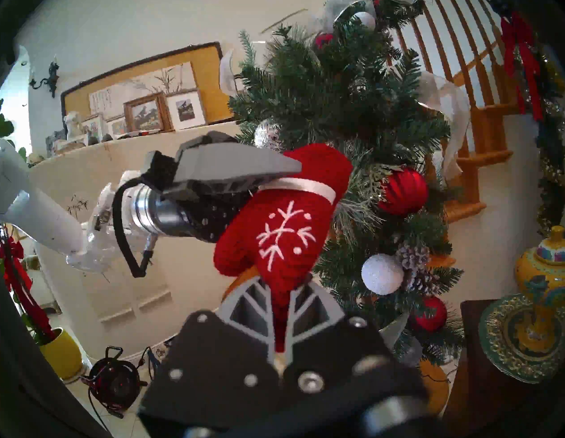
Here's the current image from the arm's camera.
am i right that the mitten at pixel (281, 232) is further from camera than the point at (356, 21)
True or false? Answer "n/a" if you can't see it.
False
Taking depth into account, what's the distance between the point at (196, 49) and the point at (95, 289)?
It's about 75.3 inches.
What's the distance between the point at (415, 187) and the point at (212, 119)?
Around 67.0 inches.
